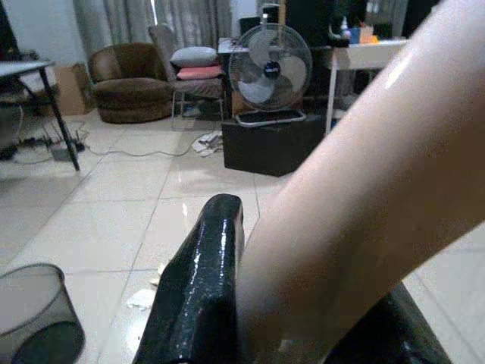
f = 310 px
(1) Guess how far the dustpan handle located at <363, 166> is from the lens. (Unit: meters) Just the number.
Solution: 0.069
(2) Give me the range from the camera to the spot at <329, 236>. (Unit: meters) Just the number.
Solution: 0.074
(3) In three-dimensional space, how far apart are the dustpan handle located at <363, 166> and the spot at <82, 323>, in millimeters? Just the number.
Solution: 1116
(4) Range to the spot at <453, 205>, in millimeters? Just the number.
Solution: 63
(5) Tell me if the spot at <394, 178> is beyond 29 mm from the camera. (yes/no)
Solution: Yes.
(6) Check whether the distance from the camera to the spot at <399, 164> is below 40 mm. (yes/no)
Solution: No.
